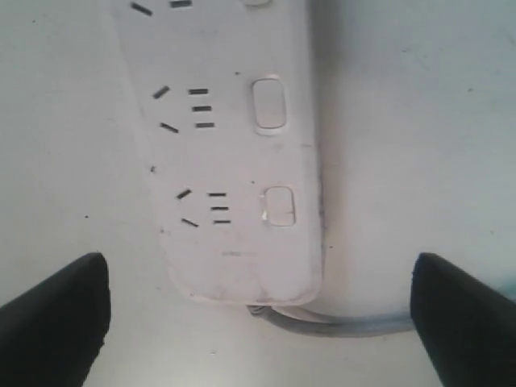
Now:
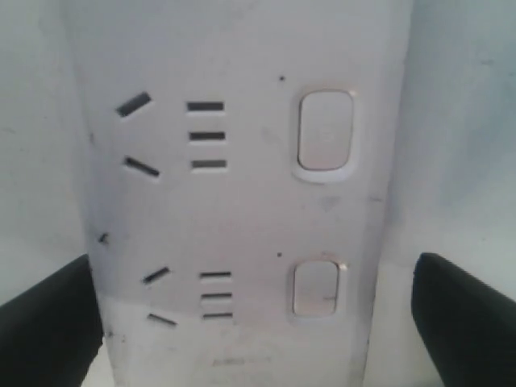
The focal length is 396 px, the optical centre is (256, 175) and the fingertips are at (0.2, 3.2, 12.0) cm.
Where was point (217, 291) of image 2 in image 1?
[219, 205]
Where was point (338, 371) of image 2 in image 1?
[303, 265]
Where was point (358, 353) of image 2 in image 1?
[315, 253]
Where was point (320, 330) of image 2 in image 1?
[287, 235]
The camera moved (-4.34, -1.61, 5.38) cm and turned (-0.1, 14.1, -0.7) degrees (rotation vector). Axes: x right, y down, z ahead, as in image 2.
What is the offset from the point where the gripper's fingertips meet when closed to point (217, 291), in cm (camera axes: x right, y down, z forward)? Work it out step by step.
In image 1: (219, 205)
Lens distortion: small
With the camera's turn undone = (219, 205) rotated by (0.1, -14.1, 0.7) degrees = (116, 205)
Parallax in x = 116 - 217 = -101 px
Pixels from centre = 116 - 256 = -140 px
Depth = (focal length · move right - pixels from centre · move ahead) / parallax = (396 · (-4.34) - (-140) · 5.38) / (-101) = (-1718.64 - (-753.2)) / (-101) = -965.44 / (-101) = 9.6 cm
Right of the camera = (x - centre x) · depth / focal length = (217 - 256) · 9.6 / 396 = -0.9 cm
Down from the camera = (y - centre y) · depth / focal length = (291 - 175) · 9.6 / 396 = 2.8 cm
Offset = (right, down, depth) - fingertips = (-0.9, 2.8, 9.6) - (0.2, 3.2, 12.0) = (-1.1, -0.4, -2.4) cm
Would the fingertips close on that exact spot? maybe
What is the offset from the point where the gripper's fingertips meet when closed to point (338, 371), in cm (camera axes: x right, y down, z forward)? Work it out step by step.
In image 1: (303, 265)
Lens distortion: small
With the camera's turn undone = (303, 265) rotated by (0.1, -14.1, 0.7) degrees = (204, 264)
Parallax in x = 204 - 338 = -134 px
Pixels from centre = 204 - 256 = -52 px
Depth = (focal length · move right - pixels from centre · move ahead) / parallax = (396 · (-4.34) - (-52) · 5.38) / (-134) = (-1718.64 - (-279.76)) / (-134) = -1438.88 / (-134) = 10.7 cm
Right of the camera = (x - centre x) · depth / focal length = (338 - 256) · 10.7 / 396 = 2.2 cm
Down from the camera = (y - centre y) · depth / focal length = (371 - 175) · 10.7 / 396 = 5.3 cm
Offset = (right, down, depth) - fingertips = (2.2, 5.3, 10.7) - (0.2, 3.2, 12.0) = (2.0, 2.1, -1.3) cm
Would the fingertips close on that exact spot? maybe
